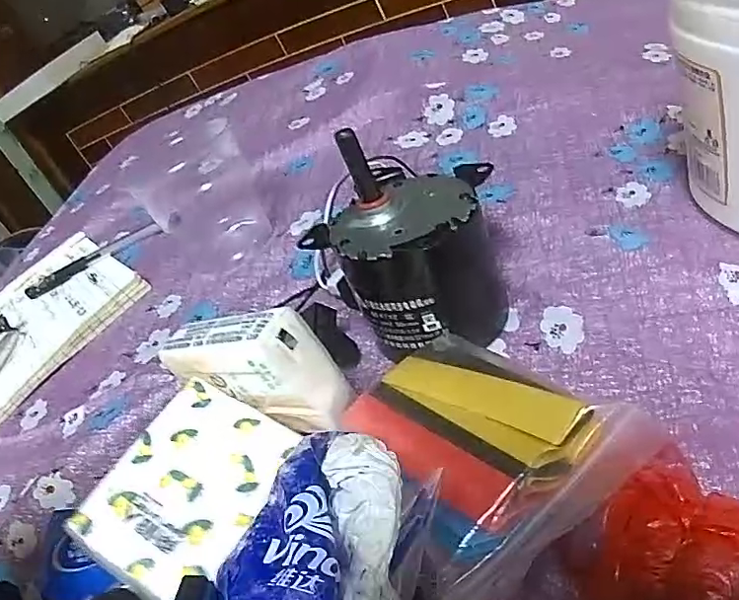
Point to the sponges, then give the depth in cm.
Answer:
(476, 419), 16.1 cm

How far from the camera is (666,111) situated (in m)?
0.323

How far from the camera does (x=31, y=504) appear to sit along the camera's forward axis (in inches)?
9.26

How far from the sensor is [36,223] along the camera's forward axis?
1.551 m

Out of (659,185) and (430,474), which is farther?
(659,185)

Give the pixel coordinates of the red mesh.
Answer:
(663, 567)

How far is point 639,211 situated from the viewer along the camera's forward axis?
0.260 metres

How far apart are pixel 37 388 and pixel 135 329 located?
79mm

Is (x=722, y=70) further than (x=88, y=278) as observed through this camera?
No

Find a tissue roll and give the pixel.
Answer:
(308, 597)

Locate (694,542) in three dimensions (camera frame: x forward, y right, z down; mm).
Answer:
(113, 74, 48)

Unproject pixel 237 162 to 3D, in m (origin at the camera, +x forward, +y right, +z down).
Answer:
(0.331, -0.071, -0.079)

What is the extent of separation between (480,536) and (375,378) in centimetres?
11.0

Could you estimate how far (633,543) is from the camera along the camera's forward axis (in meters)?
0.119

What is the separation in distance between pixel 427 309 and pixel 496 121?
0.204m

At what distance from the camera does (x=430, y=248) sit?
20.3 cm

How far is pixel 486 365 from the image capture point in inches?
7.22

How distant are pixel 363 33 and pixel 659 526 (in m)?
1.101

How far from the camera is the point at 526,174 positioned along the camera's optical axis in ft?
1.025

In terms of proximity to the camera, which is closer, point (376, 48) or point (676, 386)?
point (676, 386)
